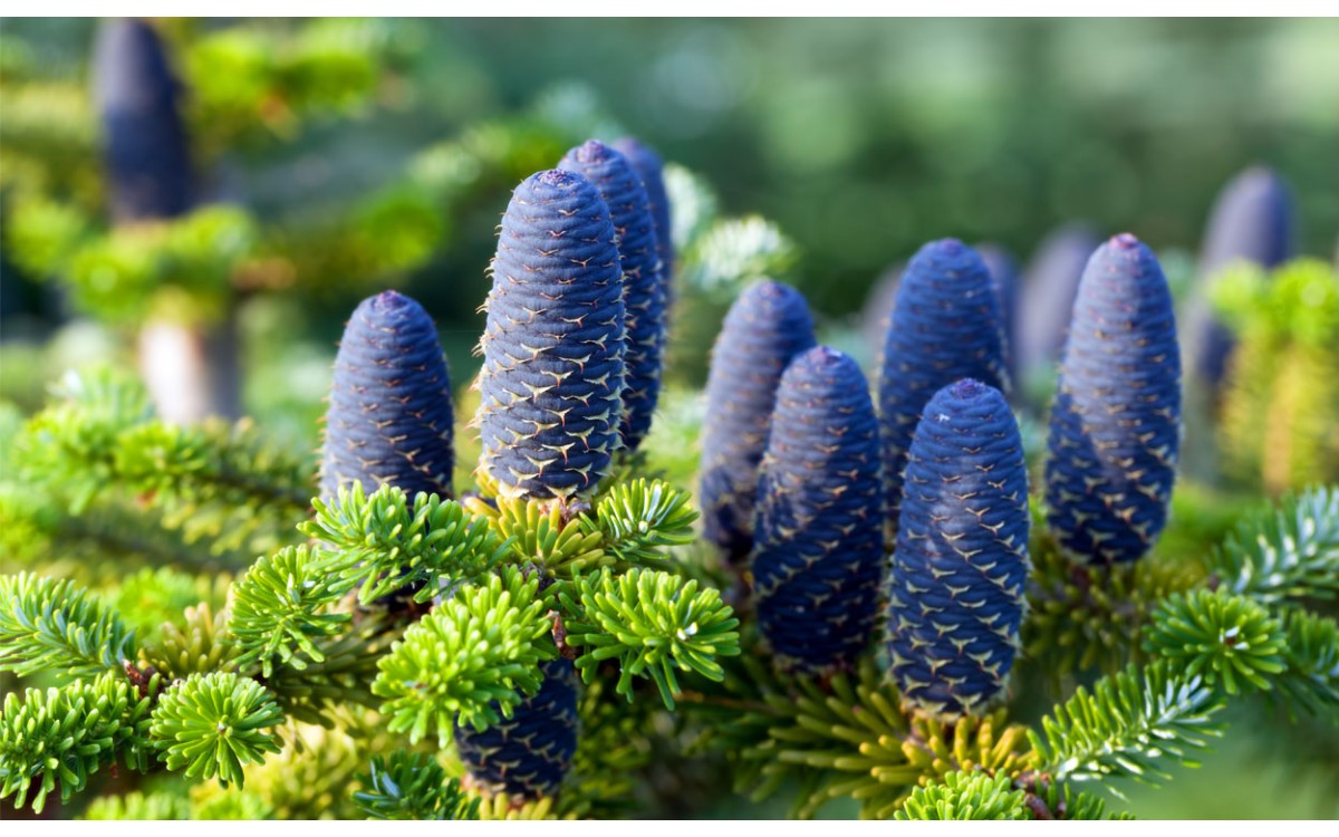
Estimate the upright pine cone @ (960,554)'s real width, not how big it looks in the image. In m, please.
0.025
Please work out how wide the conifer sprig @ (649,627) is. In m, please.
0.023
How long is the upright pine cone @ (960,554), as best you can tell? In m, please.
0.064
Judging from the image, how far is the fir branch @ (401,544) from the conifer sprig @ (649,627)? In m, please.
0.045
